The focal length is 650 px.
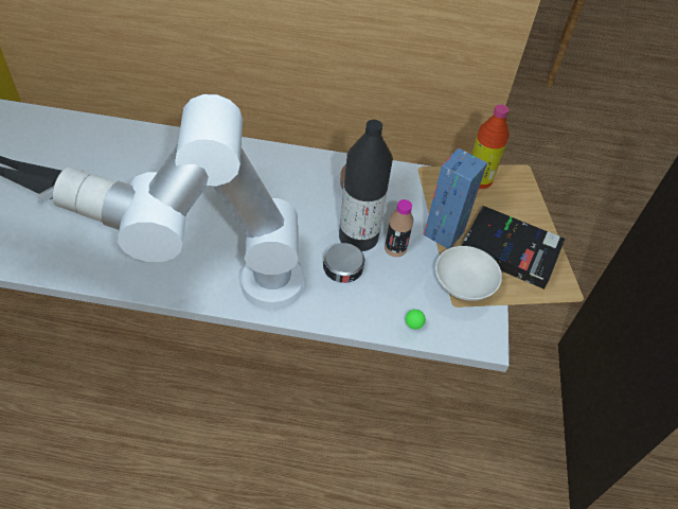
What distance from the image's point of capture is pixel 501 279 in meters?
1.322

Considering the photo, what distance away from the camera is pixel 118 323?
2.023 metres

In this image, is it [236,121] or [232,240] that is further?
[232,240]

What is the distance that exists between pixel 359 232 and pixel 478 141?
1.174ft

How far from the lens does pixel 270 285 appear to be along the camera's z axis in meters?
1.261

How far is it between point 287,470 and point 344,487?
16.2 centimetres

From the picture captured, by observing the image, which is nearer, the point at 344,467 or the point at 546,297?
the point at 546,297

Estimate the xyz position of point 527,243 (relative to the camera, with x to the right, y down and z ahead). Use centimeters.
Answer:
(40.5, -2.4, 139.6)

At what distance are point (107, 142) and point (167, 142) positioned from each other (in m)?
0.141

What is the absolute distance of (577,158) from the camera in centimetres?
266.4

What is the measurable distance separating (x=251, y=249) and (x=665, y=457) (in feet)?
4.725

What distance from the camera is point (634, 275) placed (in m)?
1.587

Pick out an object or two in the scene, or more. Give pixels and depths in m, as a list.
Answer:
- bottle (366, 188): 1.243 m
- ball (415, 319): 1.248 m
- box (453, 197): 1.304 m
- book (516, 246): 1.388 m

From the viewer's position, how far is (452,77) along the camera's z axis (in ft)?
5.750

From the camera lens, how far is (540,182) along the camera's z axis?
2.557 meters

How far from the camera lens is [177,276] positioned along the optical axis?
1.318 m

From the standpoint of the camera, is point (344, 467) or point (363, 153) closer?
point (363, 153)

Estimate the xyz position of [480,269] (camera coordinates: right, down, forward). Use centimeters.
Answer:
(29.9, 3.2, 137.0)
